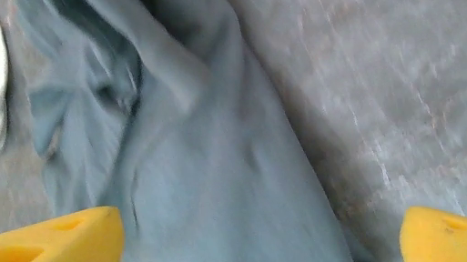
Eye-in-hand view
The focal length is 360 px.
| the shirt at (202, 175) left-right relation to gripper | Left. |
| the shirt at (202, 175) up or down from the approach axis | Down. |
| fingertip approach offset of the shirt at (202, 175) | 79 millimetres. |
